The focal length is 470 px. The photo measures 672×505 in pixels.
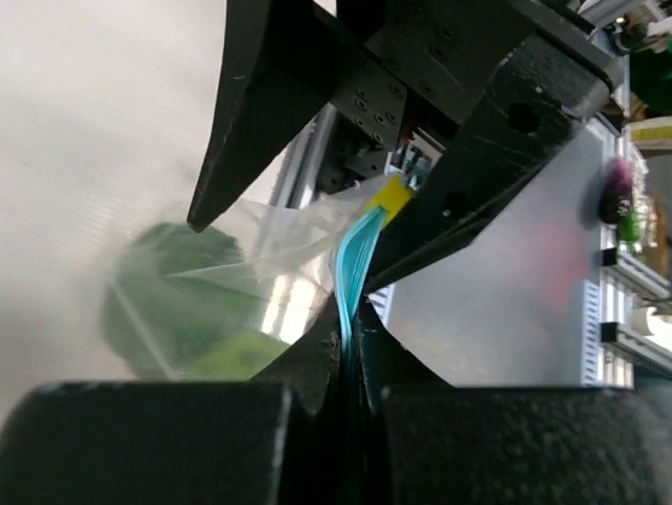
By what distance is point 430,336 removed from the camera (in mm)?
508

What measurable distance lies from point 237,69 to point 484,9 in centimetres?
8.7

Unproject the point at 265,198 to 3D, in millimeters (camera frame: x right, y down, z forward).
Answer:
(-66, -51, 446)

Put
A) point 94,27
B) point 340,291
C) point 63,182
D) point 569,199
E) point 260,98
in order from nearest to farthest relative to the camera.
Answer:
point 340,291, point 260,98, point 63,182, point 94,27, point 569,199

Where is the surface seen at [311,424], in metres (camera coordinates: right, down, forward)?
(-0.002, 0.016, 0.045)

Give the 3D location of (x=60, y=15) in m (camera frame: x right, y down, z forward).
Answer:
(-0.224, -0.193, 0.384)

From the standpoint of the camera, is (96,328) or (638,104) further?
(638,104)

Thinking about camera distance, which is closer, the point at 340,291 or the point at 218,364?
the point at 340,291

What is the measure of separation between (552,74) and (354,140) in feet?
1.339

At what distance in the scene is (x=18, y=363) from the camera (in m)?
0.322

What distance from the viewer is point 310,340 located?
104 millimetres

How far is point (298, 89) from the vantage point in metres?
0.189

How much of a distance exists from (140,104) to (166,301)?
0.170 meters

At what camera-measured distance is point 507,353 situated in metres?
0.566

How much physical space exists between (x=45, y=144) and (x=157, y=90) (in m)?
0.102

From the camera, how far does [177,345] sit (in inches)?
14.83

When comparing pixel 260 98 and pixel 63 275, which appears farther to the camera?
pixel 63 275

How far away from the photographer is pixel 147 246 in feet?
1.249

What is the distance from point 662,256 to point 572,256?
66.41 inches

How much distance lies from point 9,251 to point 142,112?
151 millimetres

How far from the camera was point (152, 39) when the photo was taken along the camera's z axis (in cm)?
42.1

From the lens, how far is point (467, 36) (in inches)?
4.78

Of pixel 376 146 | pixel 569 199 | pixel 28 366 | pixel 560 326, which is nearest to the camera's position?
pixel 28 366
